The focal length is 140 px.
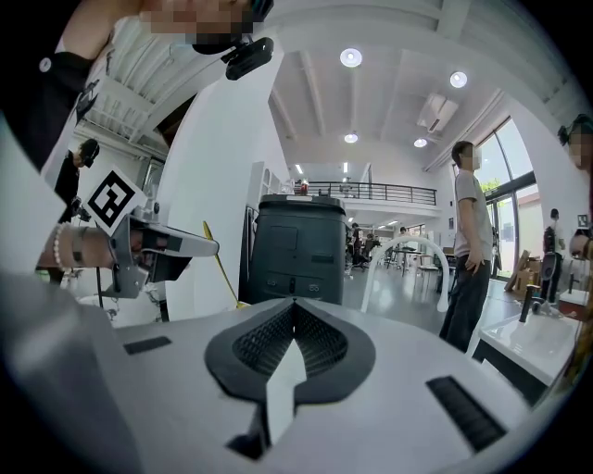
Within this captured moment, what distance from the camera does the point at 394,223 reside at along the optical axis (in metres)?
5.03

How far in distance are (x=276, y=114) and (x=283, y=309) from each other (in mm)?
5965

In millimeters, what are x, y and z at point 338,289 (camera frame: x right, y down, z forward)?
(226, 310, 702)

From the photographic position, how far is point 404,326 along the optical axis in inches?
2.28

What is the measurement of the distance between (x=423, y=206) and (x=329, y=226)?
6009 mm

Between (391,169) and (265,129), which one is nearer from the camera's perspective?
(265,129)

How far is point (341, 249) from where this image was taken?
0.73m

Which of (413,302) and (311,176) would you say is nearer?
(413,302)

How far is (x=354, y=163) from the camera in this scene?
534.5 cm

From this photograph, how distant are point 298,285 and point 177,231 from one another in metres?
0.64

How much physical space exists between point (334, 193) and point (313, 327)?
6104 millimetres

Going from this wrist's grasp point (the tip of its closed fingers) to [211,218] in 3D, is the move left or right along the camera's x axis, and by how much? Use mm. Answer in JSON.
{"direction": "left", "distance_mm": 290}

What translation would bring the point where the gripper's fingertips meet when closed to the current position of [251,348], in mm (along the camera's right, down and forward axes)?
(-18, 12, -44)

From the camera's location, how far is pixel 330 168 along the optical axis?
574.3cm

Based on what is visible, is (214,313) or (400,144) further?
(400,144)

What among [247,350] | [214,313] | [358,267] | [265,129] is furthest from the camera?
[358,267]

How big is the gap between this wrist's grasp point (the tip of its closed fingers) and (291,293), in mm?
659

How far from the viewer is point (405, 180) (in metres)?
4.57

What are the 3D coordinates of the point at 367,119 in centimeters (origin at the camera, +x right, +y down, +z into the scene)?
(251.0, -397.6, 384.3)

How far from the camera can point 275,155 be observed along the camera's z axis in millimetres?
2679

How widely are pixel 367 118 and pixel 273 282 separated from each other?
230.97 inches

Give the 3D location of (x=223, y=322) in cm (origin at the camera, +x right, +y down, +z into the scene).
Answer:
(-4.2, 5.2, 6.6)

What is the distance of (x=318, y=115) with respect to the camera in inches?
161.59

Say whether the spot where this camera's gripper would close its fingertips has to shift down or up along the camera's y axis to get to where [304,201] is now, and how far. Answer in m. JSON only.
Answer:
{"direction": "up", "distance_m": 0.204}

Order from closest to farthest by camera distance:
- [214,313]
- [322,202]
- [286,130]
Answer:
[214,313]
[322,202]
[286,130]

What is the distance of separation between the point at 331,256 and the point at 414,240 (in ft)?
1.50

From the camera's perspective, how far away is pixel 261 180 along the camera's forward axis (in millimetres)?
1842
